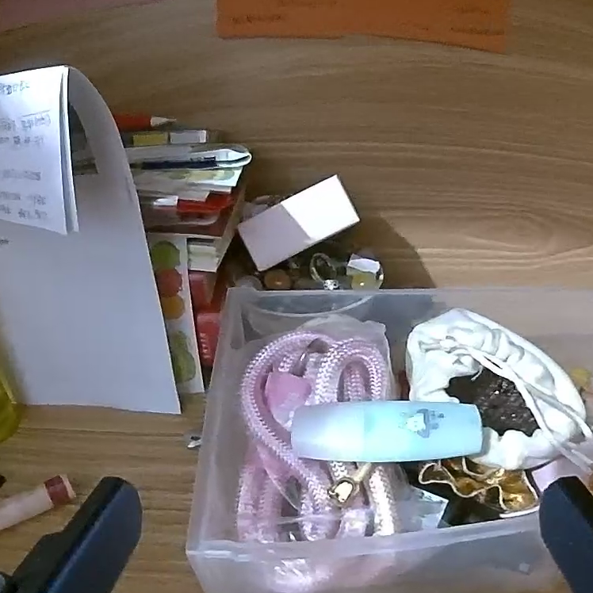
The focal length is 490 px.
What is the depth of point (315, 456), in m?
0.18
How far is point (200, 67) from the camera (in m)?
0.30
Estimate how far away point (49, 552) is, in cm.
7.3
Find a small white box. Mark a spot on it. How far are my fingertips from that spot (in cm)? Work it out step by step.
Where the fingertips would meet: pixel (340, 471), depth ≈ 13.1 cm
Small white box: pixel (300, 221), depth ≈ 29.8 cm
Forward = object depth - fingertip depth = 29.8 - 13.1 = 16.7 cm
Right of the fingertips ≈ -2.6 cm
Down from the fingertips ≈ -11.1 cm
Straight-line distance = √(forward² + right² + down²) = √(16.7² + (-2.6)² + (-11.1)²) = 20.2 cm
